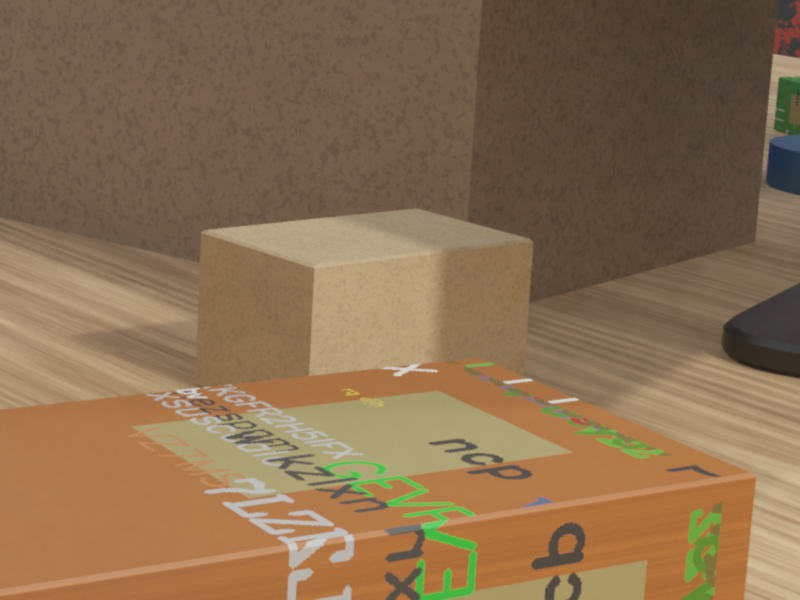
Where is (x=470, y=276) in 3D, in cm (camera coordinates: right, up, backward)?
(1.9, 0.6, -58.7)

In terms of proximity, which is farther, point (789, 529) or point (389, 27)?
point (389, 27)

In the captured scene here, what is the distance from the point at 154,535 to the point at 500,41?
1.119 feet

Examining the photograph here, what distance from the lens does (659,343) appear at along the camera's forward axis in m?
0.676

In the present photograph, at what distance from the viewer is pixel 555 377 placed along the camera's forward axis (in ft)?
2.061

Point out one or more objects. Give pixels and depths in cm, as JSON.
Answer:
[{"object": "box", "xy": [359, 296], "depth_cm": 56.2}]

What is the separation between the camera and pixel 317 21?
2.316 feet

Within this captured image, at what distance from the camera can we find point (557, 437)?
0.439 m

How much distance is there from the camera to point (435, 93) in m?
0.682

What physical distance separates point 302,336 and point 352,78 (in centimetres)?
16.5

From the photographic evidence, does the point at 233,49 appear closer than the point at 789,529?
No

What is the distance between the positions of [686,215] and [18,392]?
30.5cm

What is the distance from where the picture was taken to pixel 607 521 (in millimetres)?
405

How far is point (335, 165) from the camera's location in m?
0.710

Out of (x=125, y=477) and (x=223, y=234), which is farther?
(x=223, y=234)

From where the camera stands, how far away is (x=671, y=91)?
0.772 metres

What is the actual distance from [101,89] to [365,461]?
0.381m

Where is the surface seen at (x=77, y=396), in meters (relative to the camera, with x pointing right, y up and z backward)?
(-0.086, -0.026, -0.580)
